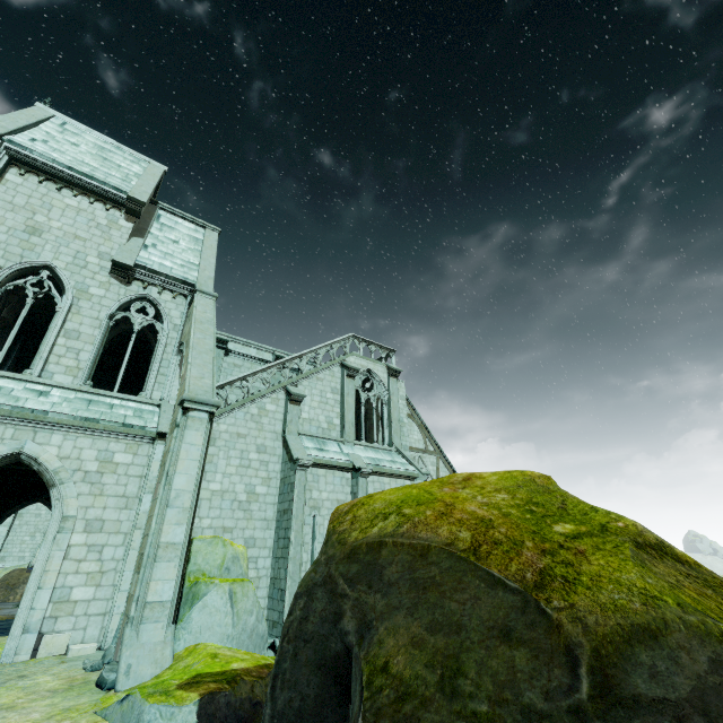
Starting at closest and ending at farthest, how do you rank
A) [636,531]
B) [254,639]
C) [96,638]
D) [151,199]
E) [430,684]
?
[430,684] < [636,531] < [254,639] < [96,638] < [151,199]

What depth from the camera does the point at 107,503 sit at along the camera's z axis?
10.9 meters

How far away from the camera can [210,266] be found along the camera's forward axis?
1750 cm

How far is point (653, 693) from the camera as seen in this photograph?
214cm

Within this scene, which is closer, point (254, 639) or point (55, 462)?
point (254, 639)

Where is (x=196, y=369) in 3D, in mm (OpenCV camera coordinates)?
(-4818, 247, 10523)

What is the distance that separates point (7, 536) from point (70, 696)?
41.5m

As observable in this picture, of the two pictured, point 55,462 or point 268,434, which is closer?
point 55,462

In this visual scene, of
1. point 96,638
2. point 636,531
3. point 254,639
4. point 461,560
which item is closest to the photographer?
point 461,560

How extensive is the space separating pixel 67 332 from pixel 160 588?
9763 millimetres

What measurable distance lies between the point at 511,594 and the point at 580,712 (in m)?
0.82

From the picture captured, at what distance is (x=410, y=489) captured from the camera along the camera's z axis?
5.37 m

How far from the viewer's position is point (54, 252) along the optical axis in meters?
13.4

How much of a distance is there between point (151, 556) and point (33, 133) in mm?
18026

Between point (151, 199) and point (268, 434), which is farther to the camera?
point (151, 199)

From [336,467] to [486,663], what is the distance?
14.0 meters

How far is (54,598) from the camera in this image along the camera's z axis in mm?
9500

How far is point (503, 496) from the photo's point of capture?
4785 mm

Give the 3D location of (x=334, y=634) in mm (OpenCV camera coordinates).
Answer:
(-282, 2896, 3838)

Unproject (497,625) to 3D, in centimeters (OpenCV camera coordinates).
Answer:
(106, 206, 282)

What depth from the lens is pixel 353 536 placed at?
14.8 ft

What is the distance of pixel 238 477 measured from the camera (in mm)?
14758

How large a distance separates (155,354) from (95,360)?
1908 millimetres
